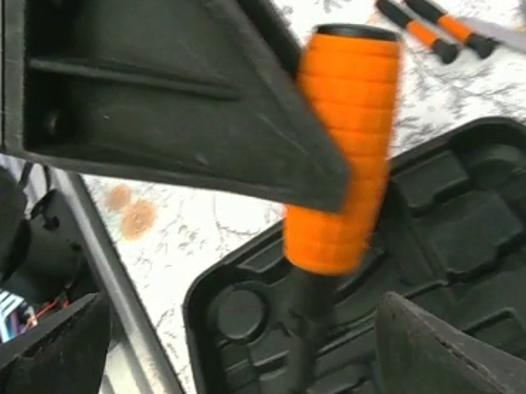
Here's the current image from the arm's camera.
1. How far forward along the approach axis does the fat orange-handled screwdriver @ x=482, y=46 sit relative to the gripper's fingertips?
27.2 cm along the approach axis.
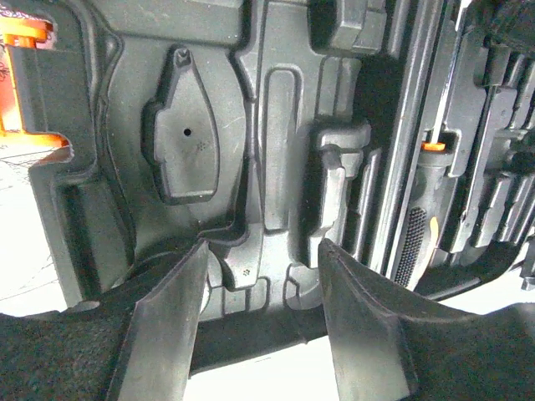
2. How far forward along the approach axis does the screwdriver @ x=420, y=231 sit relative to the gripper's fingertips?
2.3 cm along the approach axis.
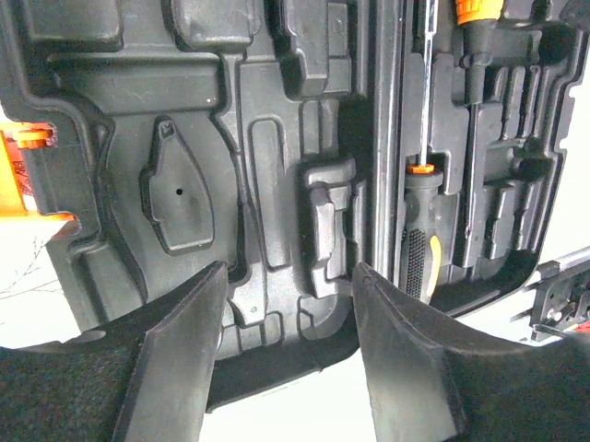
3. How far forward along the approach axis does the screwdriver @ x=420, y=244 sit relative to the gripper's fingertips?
4.4 cm along the approach axis.
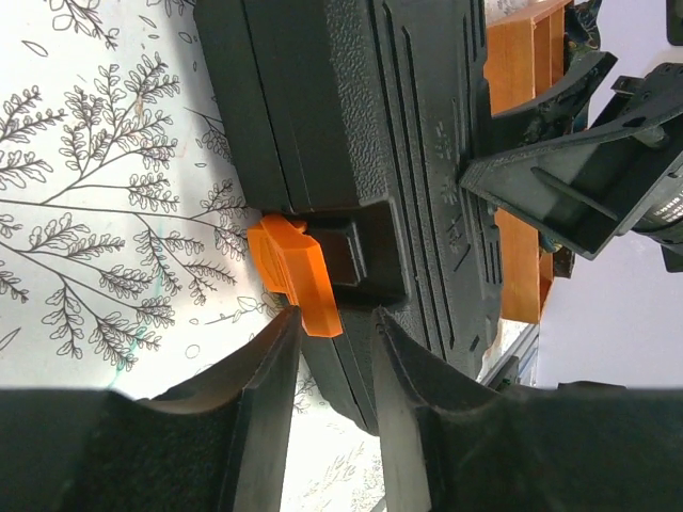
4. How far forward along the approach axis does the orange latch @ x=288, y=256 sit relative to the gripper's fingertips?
1.4 cm along the approach axis.
